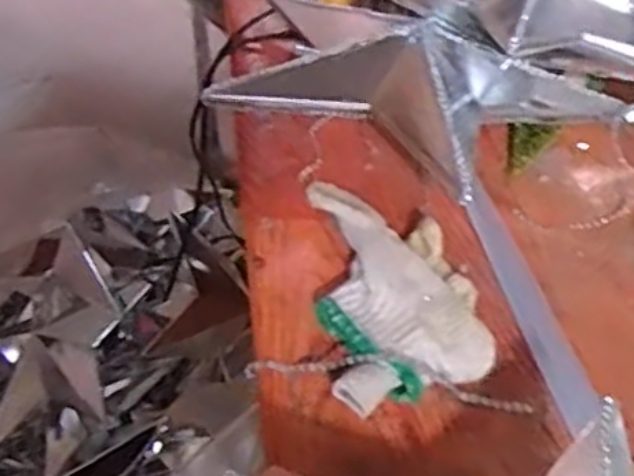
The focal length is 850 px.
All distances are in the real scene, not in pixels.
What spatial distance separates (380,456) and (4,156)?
637mm

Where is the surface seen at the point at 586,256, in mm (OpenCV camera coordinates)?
(161, 11, 513)

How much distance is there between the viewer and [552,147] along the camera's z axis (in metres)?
0.568

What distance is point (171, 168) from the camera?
3.169 feet

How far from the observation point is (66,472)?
2.853 feet

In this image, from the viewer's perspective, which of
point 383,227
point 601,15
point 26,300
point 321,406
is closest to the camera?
point 321,406

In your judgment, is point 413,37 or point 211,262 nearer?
point 413,37

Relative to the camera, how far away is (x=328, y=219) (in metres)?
0.507

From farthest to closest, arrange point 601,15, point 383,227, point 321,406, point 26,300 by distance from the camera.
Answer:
point 26,300
point 601,15
point 383,227
point 321,406

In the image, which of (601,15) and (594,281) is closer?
(594,281)

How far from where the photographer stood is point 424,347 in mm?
428

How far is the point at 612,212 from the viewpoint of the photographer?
548mm

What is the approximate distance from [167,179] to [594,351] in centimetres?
60.9

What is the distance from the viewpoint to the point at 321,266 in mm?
488

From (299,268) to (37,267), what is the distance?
1.437 feet

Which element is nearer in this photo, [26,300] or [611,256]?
[611,256]

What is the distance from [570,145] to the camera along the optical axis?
57.5 cm

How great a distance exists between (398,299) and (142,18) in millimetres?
1568

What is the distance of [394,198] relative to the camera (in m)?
0.529

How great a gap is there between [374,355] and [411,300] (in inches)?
1.82

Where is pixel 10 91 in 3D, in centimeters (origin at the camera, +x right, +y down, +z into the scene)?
(-59.4, -28.4, 163.2)

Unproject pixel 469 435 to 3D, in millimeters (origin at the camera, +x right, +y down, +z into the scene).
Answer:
(76, 99, 427)

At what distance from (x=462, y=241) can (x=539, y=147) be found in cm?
10.1
